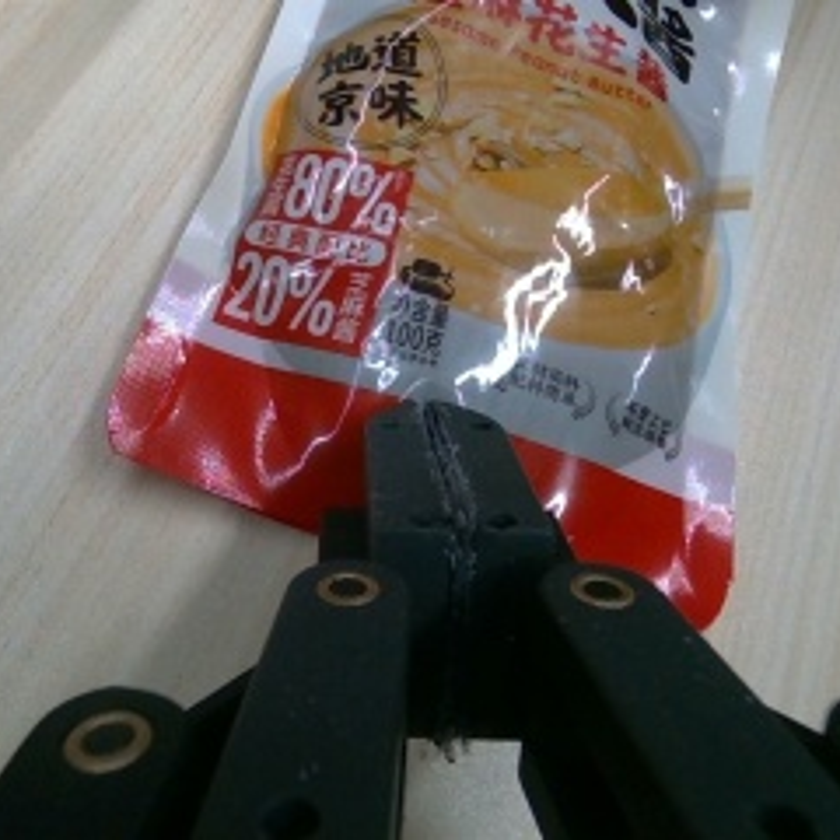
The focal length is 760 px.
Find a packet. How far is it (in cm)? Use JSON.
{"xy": [467, 236], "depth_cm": 11.2}
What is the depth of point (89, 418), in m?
0.110
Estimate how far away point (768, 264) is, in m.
0.141
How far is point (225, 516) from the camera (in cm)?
10.9
